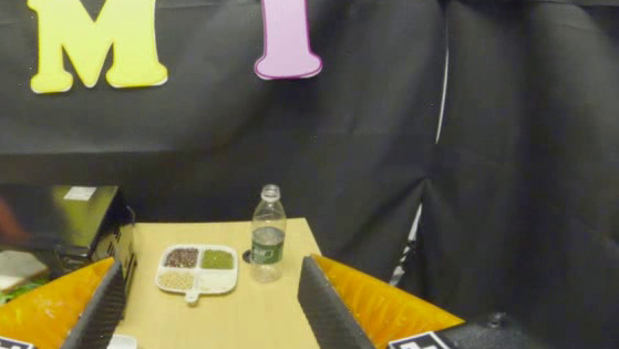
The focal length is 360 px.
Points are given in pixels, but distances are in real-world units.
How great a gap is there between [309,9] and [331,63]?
0.151 metres

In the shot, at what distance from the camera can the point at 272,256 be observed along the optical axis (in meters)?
0.603

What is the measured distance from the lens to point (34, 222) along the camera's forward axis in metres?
0.423

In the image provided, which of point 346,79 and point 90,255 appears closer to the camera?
point 90,255

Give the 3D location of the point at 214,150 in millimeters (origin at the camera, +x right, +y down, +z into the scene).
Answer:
(-219, -63, 797)

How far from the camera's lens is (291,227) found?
80.7 cm

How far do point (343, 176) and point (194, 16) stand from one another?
1.879ft

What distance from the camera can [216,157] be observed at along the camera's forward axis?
2.648 feet

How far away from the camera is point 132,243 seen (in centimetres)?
61.6

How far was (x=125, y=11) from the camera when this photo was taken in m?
0.620

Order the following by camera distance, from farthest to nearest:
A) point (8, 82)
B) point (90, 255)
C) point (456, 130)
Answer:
point (456, 130)
point (8, 82)
point (90, 255)

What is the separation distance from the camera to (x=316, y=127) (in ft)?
2.771

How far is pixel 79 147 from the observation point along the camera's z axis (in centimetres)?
70.2

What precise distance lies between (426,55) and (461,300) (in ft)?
2.411

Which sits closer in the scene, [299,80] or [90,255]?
[90,255]

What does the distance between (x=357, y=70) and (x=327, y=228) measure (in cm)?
47.7

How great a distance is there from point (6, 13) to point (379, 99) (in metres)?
0.952

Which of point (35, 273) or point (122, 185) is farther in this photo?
point (122, 185)

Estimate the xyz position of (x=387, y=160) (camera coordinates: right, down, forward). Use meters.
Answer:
(0.210, -0.037, 0.934)

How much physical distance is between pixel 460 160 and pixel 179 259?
0.717 metres

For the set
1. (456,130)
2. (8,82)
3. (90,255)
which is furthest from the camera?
(456,130)

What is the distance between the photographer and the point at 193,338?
0.480m

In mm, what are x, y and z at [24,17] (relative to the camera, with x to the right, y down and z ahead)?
(-626, -400, 532)
